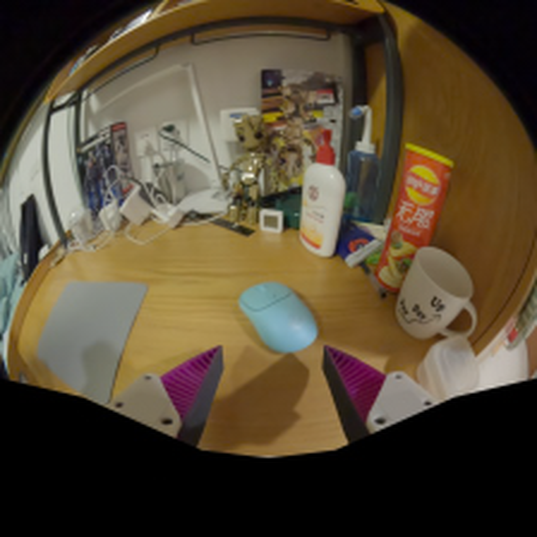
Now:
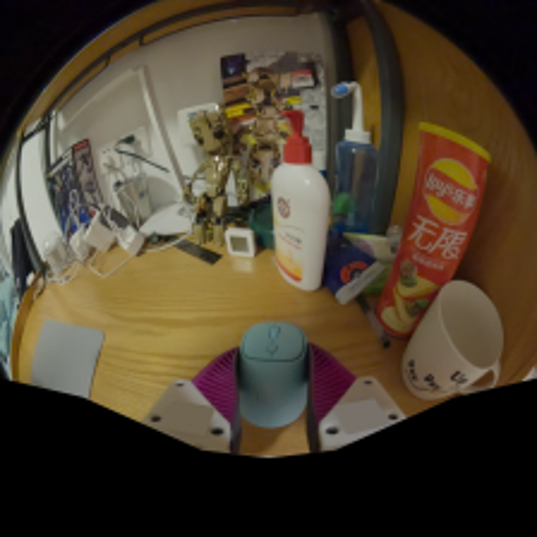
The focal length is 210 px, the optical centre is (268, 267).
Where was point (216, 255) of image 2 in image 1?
[250, 230]
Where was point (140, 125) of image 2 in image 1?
[181, 117]
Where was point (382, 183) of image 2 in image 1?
[382, 184]
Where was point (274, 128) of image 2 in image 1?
[300, 135]
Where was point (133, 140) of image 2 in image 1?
[172, 129]
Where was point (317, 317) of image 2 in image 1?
[331, 274]
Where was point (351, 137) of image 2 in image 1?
[360, 148]
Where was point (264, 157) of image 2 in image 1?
[290, 157]
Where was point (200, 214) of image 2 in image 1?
[236, 197]
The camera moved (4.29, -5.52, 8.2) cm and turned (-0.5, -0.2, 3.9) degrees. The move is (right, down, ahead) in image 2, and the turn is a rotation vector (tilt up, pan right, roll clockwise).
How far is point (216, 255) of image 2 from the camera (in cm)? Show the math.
Match in image 1: (250, 230)
Lens distortion: small
Without the rotation = (250, 230) rotated by (0.5, 0.2, -3.9) degrees = (248, 229)
Parallax in x = 248 − 216 = 32 px
Pixels from centre = 248 − 268 = -20 px
Depth = (focal length × move right − pixels from centre × move ahead) ÷ parallax = (210 × 4.29 − (-20) × 8.2) ÷ 32 = (900.9 − (-164)) ÷ 32 = 1064.9 ÷ 32 = 33.3 cm
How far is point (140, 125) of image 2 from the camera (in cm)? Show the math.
Match in image 1: (181, 117)
Lens distortion: too large to triangulate
Estimated depth ≈ 33.6 cm
